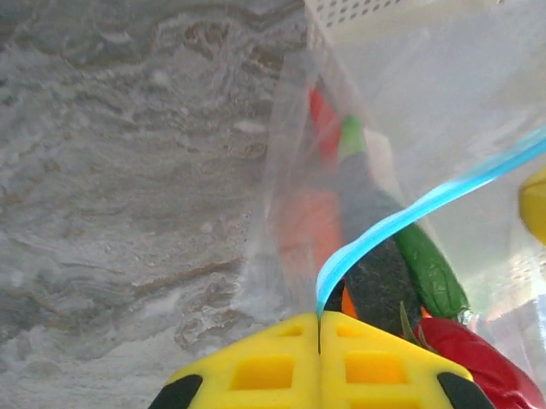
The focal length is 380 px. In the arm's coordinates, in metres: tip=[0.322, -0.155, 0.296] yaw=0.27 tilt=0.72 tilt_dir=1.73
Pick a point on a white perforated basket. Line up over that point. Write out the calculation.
White perforated basket: pixel (362, 0)
Spot straight below the gripper: (289, 306)
Gap right in the image ≈ 0.073 m
Gap up in the image ≈ 0.313 m
Image right, in the arm's axes = (cos(yaw), sin(yaw)) = (cos(0.27), sin(0.27)) = (0.964, 0.267)
Image up, in the arm's axes = (-sin(yaw), cos(yaw)) = (-0.267, 0.964)
Move = gap right · image right + gap up · image up = 0.073 · (0.964, 0.267) + 0.313 · (-0.267, 0.964) = (-0.013, 0.321) m
Goal = tip + move = (0.322, -0.155) + (-0.013, 0.321) = (0.309, 0.166) m
Distance to move = √((-0.013)² + 0.321²) = 0.321 m
Lined up to begin with (within 0.02 m)? 0.321 ≥ 0.02, so no
